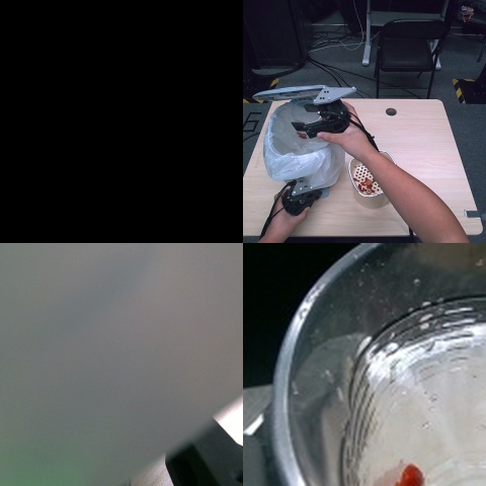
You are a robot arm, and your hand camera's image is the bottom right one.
nearer of point x=307, y=252 and point x=248, y=350	point x=307, y=252
point x=258, y=289 depth estimate	684 millimeters
point x=254, y=348 distance from viewpoint	767 millimeters
